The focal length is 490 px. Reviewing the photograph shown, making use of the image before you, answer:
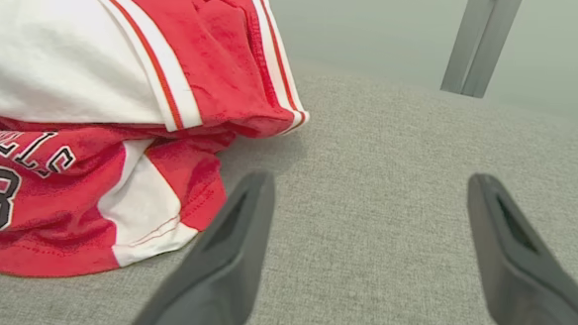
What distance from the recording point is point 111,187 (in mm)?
260

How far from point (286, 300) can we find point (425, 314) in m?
0.069

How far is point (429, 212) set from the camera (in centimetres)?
29.4

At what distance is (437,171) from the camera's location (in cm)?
33.2

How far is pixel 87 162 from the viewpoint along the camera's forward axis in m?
0.254

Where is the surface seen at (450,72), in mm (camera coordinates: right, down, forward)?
(263, -147, 760)

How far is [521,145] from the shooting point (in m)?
0.384

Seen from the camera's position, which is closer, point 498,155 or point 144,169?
point 144,169

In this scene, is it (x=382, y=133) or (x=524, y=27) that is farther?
(x=524, y=27)

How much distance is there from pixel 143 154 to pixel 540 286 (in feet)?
0.783

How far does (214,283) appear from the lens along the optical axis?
80mm

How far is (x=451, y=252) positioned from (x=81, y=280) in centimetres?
19.1

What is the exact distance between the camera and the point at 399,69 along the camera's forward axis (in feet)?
2.532

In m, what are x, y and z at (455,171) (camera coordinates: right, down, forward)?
(0.119, 0.007, 0.334)

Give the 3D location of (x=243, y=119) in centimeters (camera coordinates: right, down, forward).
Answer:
(-2.4, -2.4, 26.7)

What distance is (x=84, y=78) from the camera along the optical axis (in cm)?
25.8

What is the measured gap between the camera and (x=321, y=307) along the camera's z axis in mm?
233

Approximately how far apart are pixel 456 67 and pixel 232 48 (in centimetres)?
54.0

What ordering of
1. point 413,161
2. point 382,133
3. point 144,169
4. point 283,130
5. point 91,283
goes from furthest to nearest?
point 382,133, point 413,161, point 283,130, point 144,169, point 91,283

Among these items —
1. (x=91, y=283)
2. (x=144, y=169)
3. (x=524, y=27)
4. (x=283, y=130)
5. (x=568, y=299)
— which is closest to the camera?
(x=568, y=299)

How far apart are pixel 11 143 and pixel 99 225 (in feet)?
0.177

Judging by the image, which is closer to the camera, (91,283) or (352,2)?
(91,283)

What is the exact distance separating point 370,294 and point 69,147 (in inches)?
6.40
